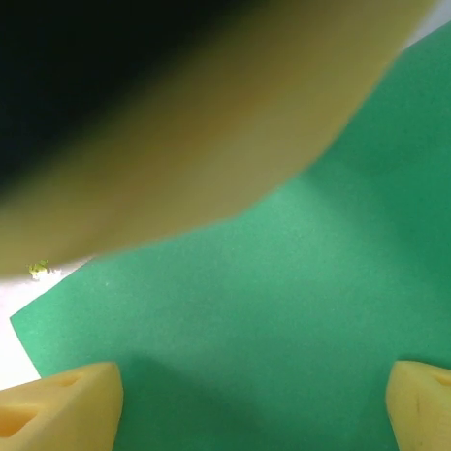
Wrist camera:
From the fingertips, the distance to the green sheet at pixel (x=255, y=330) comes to 1.2 cm.
